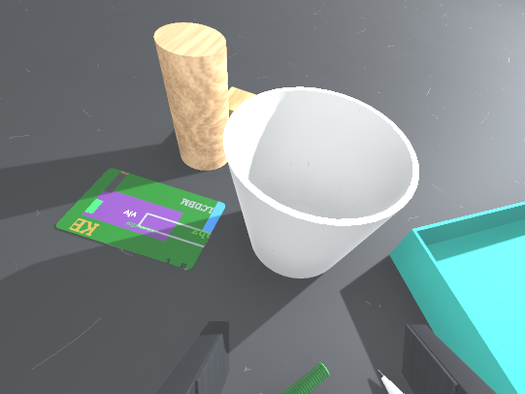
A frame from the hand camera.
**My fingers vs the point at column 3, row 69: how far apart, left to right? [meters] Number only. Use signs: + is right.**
-0.252

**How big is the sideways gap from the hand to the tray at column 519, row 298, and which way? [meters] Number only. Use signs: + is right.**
+0.143

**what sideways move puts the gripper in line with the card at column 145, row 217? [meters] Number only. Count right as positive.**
-0.105

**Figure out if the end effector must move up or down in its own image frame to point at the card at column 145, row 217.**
up

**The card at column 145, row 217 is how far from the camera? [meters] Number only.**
0.183

